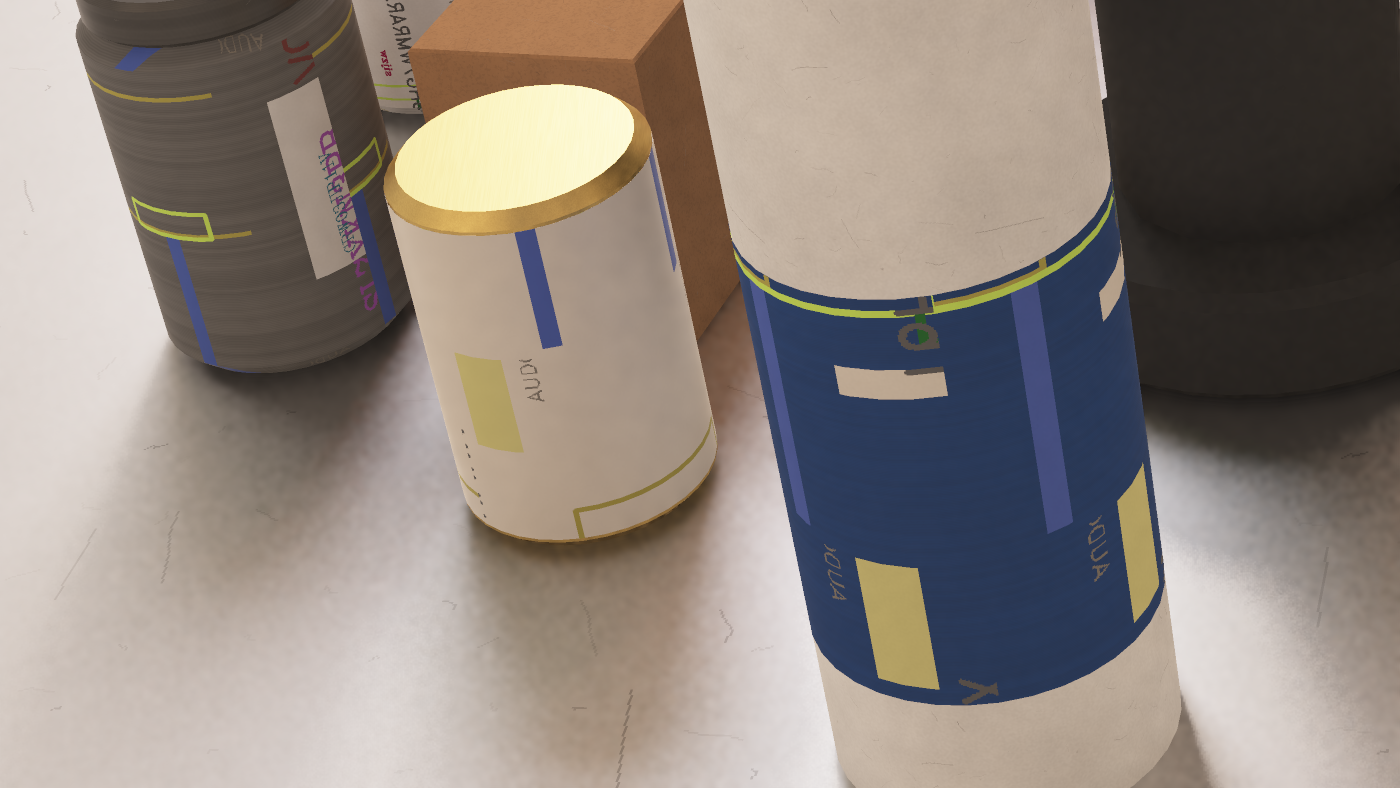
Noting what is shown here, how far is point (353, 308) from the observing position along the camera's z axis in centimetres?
108.5

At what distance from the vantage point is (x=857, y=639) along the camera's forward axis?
84.3 centimetres

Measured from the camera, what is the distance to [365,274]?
108.4cm

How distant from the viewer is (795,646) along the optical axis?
935mm

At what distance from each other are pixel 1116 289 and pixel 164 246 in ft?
1.216

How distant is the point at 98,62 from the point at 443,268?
0.161 metres

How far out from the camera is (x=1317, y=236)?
3.245 ft

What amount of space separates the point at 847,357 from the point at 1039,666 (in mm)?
96

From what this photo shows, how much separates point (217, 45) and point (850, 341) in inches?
12.30

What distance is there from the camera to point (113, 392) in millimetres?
1103

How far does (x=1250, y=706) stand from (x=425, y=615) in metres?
0.233

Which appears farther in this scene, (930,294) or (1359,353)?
(1359,353)

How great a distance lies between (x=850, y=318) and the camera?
78.3 cm

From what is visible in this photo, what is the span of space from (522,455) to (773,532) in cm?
7.2

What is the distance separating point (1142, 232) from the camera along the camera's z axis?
1007 millimetres

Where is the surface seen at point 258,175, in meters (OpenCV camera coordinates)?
(-0.131, -0.065, 1.051)

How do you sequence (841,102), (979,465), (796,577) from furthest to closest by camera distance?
(796,577)
(979,465)
(841,102)

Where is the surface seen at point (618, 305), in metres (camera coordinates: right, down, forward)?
(-0.022, -0.024, 0.951)

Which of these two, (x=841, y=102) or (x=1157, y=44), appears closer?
(x=841, y=102)

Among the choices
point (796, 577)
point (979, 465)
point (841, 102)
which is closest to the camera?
point (841, 102)

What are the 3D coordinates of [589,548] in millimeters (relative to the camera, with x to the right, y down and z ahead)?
(-31, 43, 989)

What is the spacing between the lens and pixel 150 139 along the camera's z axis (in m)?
1.048
